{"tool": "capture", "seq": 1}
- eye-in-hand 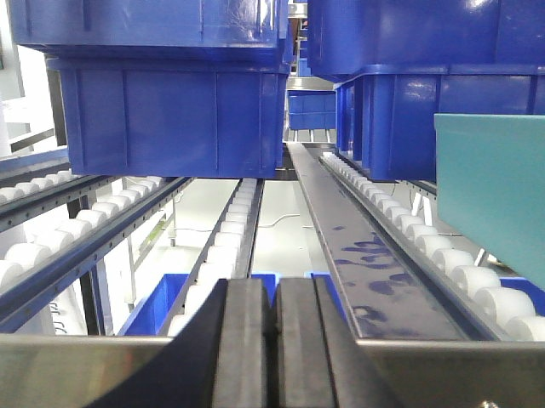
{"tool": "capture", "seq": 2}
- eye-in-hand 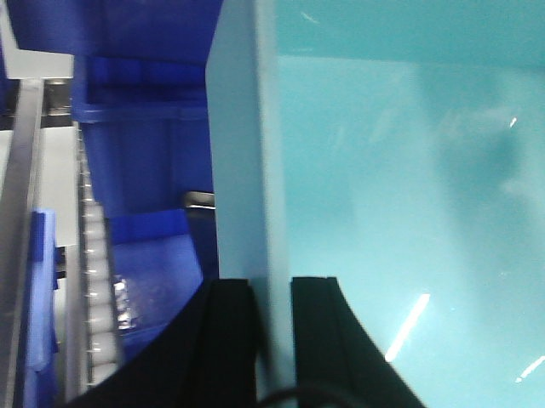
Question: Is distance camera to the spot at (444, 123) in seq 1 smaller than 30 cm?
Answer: No.

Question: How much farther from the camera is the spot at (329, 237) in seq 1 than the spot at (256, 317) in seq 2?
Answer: 24.6 cm.

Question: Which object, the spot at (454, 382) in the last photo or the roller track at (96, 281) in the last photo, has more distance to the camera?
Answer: The roller track at (96, 281) in the last photo.

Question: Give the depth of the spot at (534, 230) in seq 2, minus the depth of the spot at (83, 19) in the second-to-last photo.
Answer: -25.7 cm.

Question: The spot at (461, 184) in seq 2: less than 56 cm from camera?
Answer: Yes.

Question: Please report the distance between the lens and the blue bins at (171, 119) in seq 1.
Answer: 62.5 cm.

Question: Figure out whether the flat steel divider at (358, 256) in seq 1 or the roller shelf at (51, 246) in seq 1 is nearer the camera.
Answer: The flat steel divider.

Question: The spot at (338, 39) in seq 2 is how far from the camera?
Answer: 21.6 cm.

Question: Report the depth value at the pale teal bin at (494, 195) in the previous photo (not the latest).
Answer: 33.4 cm.

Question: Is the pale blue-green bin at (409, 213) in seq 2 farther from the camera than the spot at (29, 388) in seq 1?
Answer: Yes.

